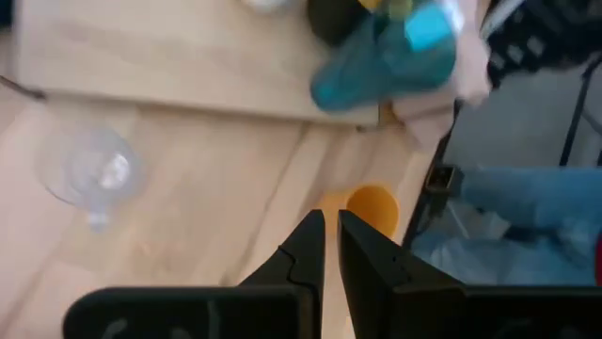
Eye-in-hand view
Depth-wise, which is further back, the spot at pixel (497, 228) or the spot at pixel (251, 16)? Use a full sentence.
Of the pair the spot at pixel (497, 228) and the spot at pixel (251, 16), the one farther out is the spot at pixel (497, 228).
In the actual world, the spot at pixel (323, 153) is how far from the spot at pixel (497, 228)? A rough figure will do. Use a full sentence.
As the crow flies, the spot at pixel (323, 153) to the spot at pixel (497, 228) is 1.61 m.
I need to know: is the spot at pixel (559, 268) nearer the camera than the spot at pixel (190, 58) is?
Nope
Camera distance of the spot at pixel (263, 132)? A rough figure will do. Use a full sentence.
Looking through the camera, the spot at pixel (263, 132) is about 0.41 m away.
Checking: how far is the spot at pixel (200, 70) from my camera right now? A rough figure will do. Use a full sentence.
The spot at pixel (200, 70) appears at a camera distance of 0.34 m.
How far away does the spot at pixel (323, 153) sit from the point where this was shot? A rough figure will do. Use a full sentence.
The range from the camera to the spot at pixel (323, 153) is 0.44 m.
